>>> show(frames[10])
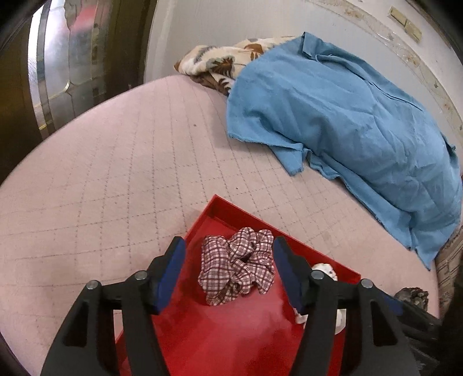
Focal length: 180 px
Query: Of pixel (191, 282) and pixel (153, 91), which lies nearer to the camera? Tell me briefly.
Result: Pixel (191, 282) is in front.
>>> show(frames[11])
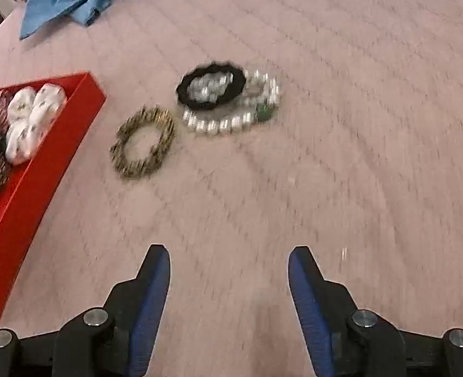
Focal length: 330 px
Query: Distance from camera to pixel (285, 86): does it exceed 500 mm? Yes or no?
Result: No
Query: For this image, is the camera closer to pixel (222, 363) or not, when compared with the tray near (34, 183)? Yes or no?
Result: Yes
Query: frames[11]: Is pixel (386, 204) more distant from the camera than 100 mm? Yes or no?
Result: Yes
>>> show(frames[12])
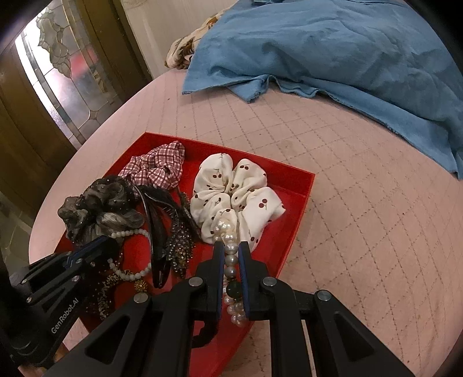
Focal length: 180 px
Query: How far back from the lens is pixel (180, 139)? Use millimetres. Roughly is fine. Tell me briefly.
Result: That's 203 mm.
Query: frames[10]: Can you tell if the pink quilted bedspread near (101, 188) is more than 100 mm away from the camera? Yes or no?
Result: Yes
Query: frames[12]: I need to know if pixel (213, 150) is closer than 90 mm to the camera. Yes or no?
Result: No
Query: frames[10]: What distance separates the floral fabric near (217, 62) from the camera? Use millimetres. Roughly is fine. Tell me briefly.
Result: Maybe 384 mm.
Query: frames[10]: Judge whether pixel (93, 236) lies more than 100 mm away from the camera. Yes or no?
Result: Yes
